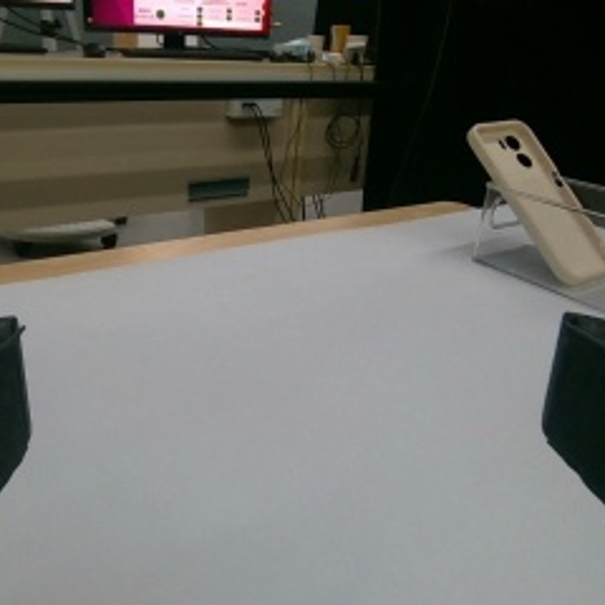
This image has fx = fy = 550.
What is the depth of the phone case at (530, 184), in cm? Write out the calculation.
Physical size: about 17.0 cm
Edges: (490, 124), (594, 279)
Size in the image = sqrt((594 - 490)^2 + (279 - 124)^2) = 187 px
Depth = focal length * physical size / size in the image = 550 * 17.0 / 187 = 50.0 cm
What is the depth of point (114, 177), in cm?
151.4
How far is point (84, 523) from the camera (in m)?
0.221
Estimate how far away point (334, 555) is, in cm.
21.1
